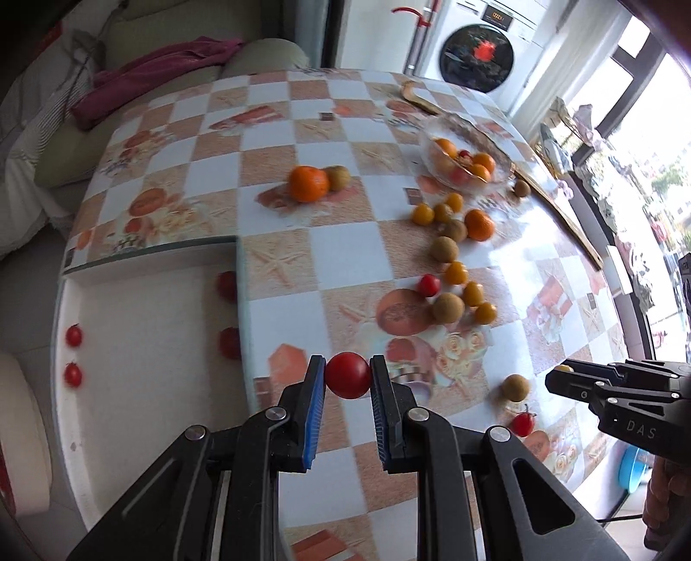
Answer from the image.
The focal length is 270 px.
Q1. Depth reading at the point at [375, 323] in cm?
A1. Around 22 centimeters.

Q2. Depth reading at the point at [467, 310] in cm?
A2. Around 23 centimeters.

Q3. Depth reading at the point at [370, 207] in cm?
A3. Around 26 centimeters.

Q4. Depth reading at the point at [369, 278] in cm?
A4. Around 23 centimeters.

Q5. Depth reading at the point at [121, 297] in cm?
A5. Around 19 centimeters.

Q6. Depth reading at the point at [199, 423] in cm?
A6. Around 16 centimeters.

